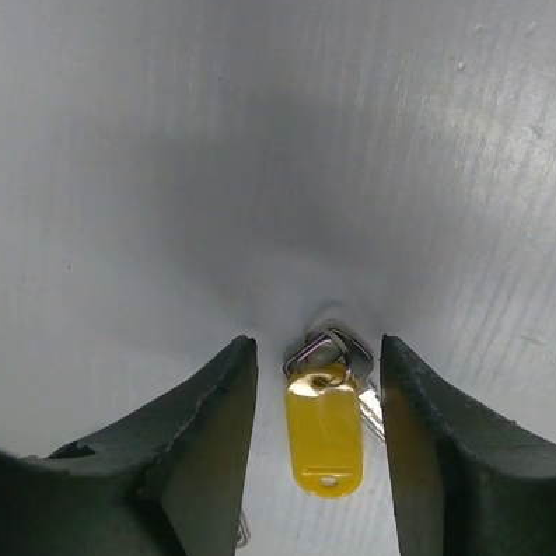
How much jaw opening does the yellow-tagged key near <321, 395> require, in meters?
0.022 meters
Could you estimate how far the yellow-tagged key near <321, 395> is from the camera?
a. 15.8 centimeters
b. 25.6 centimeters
a. 15.8 centimeters
